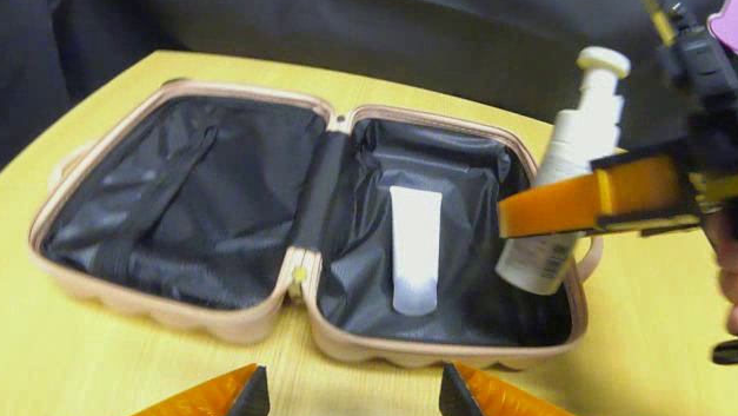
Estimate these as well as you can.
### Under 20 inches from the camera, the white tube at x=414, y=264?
yes

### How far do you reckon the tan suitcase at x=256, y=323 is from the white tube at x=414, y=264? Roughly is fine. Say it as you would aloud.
six inches

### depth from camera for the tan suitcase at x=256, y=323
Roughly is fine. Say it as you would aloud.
nine inches

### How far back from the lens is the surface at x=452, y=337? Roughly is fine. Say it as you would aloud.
eleven inches

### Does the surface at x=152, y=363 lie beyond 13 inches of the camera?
no

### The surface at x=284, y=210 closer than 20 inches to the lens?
yes

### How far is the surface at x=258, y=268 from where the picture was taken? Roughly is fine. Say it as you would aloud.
ten inches

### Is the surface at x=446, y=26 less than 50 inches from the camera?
yes

